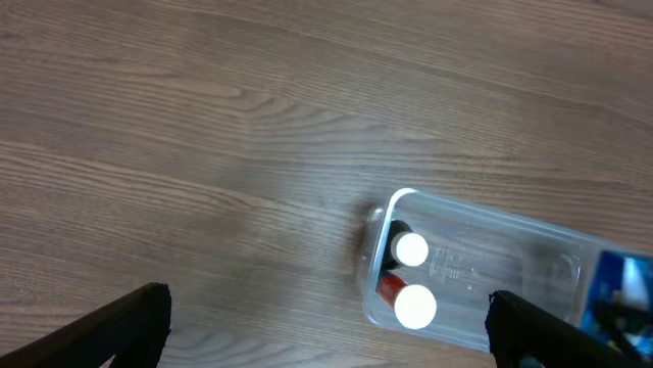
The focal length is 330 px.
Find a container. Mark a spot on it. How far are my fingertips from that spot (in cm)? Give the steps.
Where the fingertips would meet: pixel (324, 302), depth ≈ 9.5 cm
Container: pixel (497, 250), depth ≈ 42.6 cm
Ahead = object depth − fingertip depth = 42.6 − 9.5 = 33.1 cm
Right of the fingertips ≈ 22.0 cm
Down from the fingertips ≈ 5.1 cm
Distance = √(ahead² + right² + down²) = √(33.1² + 22.0² + 5.1²) = 40.1 cm
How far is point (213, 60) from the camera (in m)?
0.400
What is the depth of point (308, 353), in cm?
38.4
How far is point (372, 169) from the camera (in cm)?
41.4
